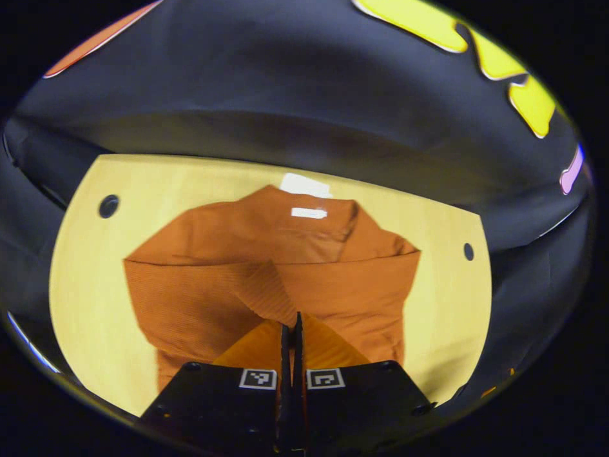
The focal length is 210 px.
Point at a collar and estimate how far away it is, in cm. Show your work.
Location: (309, 215)
Edge pixels: (239, 199), (355, 222)
Span in the image = √((355 - 239)² + (222 - 199)²) = 118 px
Physical span ≈ 20.7 cm
Distance = focal length × physical span / span in the image = 210 × 20.7 / 118 = 36.8 cm
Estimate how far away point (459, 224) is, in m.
0.453
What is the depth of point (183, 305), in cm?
25.1
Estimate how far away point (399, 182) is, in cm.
38.4
